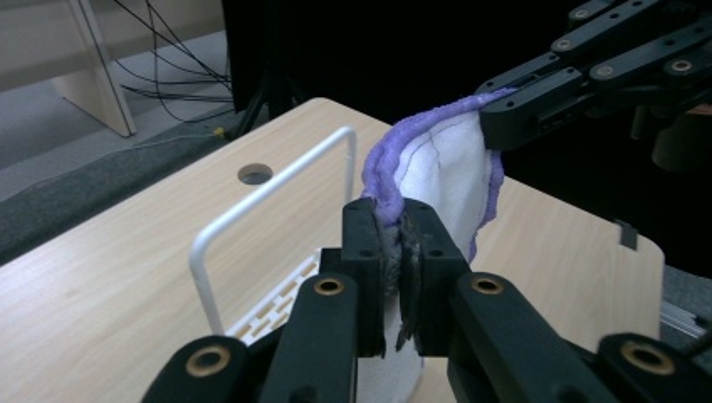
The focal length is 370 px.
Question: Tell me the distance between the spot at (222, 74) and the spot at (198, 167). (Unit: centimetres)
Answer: about 168.6cm

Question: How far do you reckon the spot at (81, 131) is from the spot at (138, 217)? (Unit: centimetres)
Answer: about 150.4cm

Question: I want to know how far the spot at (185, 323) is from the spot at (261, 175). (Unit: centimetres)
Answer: about 23.9cm

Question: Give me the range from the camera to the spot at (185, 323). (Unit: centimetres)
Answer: about 35.2cm

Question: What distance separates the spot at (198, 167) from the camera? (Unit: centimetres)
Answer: about 52.1cm

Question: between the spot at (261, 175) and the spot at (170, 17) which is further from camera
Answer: the spot at (170, 17)

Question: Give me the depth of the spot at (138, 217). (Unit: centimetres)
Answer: about 44.2cm

